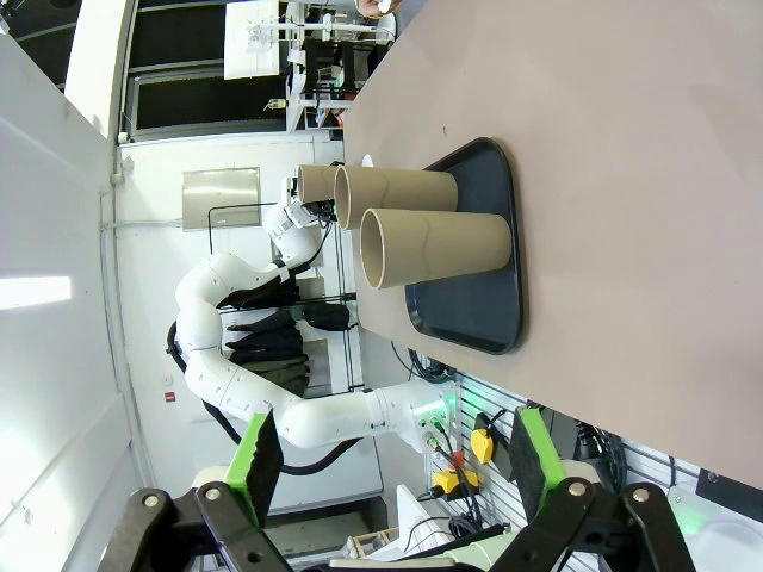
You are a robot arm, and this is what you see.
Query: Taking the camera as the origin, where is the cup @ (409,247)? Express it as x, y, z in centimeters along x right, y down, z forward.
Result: (2.6, -5.0, 42.8)
